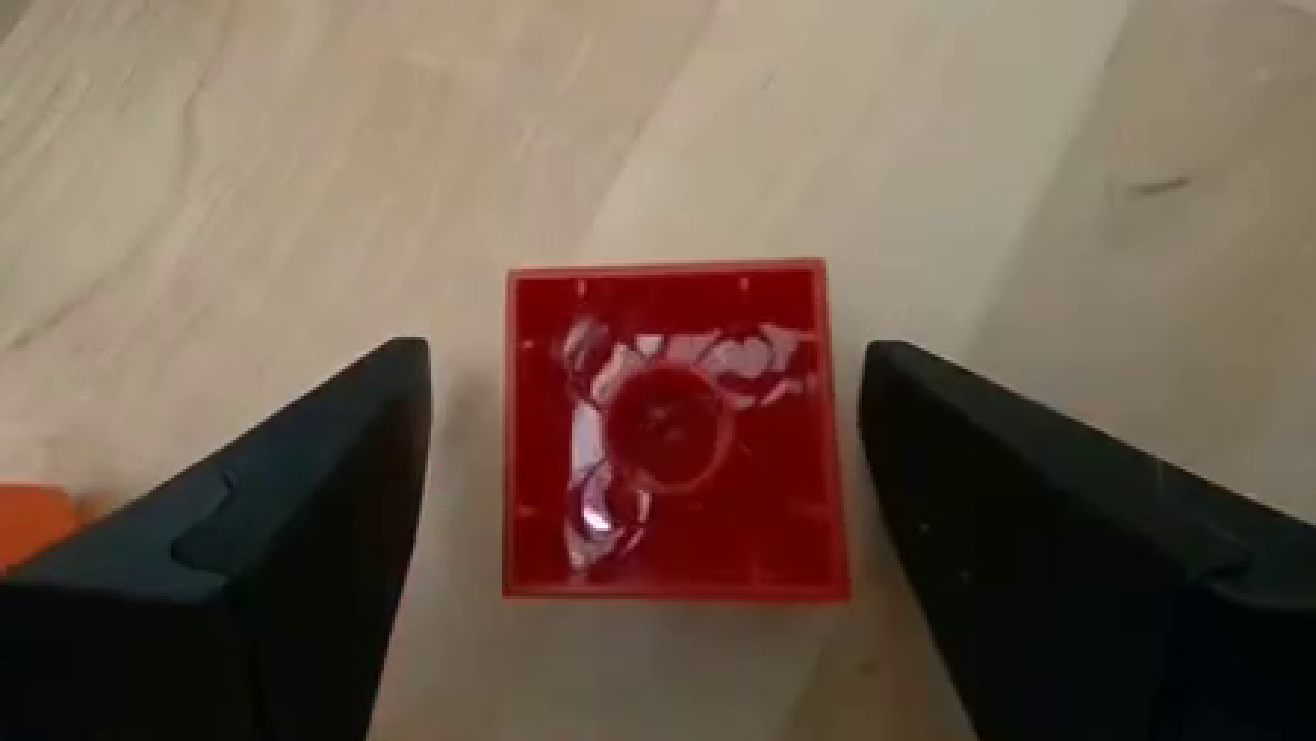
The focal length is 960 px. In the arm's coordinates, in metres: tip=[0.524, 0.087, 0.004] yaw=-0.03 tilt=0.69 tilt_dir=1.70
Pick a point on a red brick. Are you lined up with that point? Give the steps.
Red brick: pixel (671, 426)
Where the gripper would land, going straight down: (645, 397)
Offset right in the image ≈ 0.003 m
Offset up in the image ≈ -0.005 m
Image right, in the arm's axes = (cos(yaw), sin(yaw)) = (cos(-0.03), sin(-0.03)) = (1.000, -0.030)
Image up, in the arm's axes = (-sin(yaw), cos(yaw)) = (0.030, 1.000)
Move = offset right · image right + offset up · image up = 0.003 · (1.000, -0.030) + (-0.005) · (0.030, 1.000) = (0.003, -0.005) m
Target = tip + move = (0.524, 0.087) + (0.003, -0.005) = (0.527, 0.082) m
Distance to move = √(0.003² + (-0.005)²) = 0.006 m
Lined up (within 0.02 m)? 0.006 < 0.02, so yes
